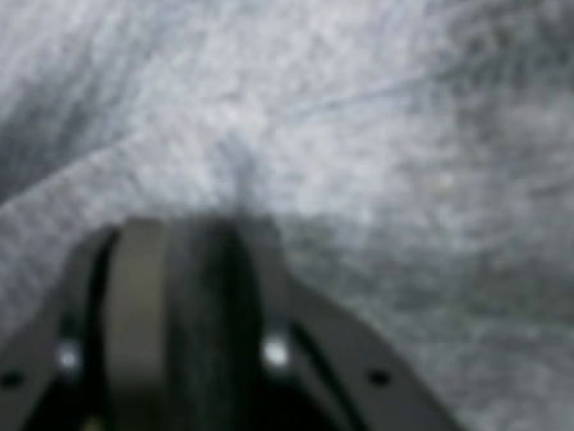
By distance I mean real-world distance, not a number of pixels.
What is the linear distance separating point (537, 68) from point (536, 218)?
0.081 feet

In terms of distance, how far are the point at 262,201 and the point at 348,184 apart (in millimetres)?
14

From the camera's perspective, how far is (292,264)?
11.2cm

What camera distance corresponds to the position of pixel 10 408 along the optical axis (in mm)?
71

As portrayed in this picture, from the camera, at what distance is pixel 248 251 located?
3.97 inches

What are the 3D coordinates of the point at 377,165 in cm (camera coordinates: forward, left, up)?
(11.9, -1.4, 0.8)

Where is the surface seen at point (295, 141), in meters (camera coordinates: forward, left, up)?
(0.118, -0.001, 0.012)

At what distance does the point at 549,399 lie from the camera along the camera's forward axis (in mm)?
109

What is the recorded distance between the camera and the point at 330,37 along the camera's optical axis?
130 mm

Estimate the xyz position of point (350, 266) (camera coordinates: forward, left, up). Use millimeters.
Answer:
(114, -10, -9)

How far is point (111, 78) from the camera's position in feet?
0.450

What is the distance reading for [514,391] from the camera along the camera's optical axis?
11.0 cm

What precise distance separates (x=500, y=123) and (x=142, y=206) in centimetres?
6.0

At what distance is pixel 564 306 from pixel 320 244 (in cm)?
4.0

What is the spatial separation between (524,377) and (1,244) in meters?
0.084

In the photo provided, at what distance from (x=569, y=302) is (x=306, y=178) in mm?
46

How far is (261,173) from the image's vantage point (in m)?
0.115

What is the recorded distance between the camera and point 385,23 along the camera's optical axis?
4.97 inches
